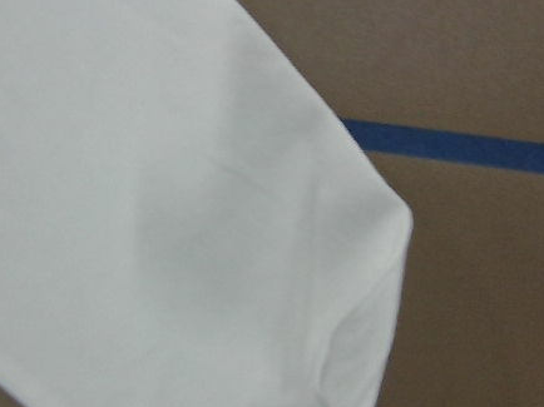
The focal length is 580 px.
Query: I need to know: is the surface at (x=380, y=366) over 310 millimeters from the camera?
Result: Nope
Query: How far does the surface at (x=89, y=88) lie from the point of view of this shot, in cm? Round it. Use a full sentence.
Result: Measured from the camera, the surface at (x=89, y=88) is 21 centimeters away.
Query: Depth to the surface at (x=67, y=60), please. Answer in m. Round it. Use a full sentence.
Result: The surface at (x=67, y=60) appears at a camera distance of 0.21 meters.
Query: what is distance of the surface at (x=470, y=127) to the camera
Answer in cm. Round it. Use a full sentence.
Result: In camera coordinates, the surface at (x=470, y=127) has a depth of 20 centimeters.
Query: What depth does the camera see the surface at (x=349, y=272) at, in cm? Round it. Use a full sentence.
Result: The depth of the surface at (x=349, y=272) is 20 centimeters.
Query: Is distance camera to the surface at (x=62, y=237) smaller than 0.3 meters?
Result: Yep
